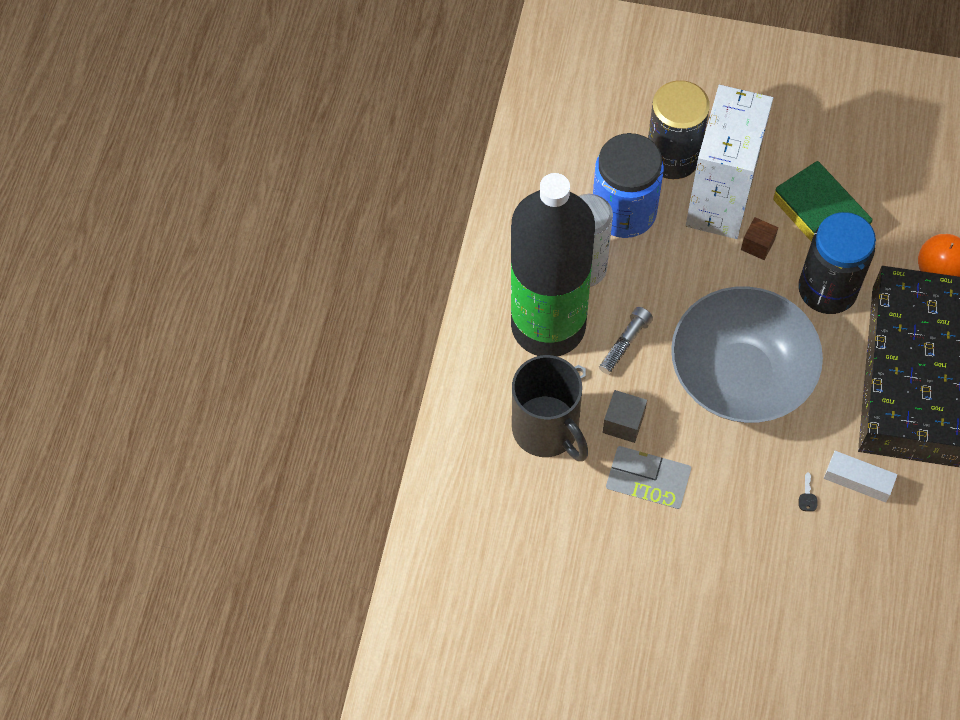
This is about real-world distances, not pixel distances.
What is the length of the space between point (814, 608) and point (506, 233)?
0.57m

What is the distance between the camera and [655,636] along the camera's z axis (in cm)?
184.9

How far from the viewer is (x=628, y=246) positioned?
205.2 centimetres

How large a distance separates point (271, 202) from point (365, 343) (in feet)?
1.06

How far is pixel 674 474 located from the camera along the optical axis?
1926mm

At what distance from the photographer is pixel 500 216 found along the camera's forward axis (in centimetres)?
207.2

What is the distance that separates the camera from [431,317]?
2.91 meters

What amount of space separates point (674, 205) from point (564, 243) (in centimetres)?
34.6

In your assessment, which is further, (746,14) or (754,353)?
(746,14)

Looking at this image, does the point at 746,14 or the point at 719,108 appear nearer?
the point at 719,108

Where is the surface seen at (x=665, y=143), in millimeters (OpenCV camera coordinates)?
(218, -254, 2020)

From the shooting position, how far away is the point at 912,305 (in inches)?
76.71

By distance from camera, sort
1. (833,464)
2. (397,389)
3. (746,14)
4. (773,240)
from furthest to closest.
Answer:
(746,14)
(397,389)
(773,240)
(833,464)

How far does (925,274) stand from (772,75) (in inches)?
13.76

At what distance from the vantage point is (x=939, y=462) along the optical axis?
1922 mm

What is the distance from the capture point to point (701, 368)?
1.98 m

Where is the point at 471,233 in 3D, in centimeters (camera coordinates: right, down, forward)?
(-1.0, -15.2, 206.3)
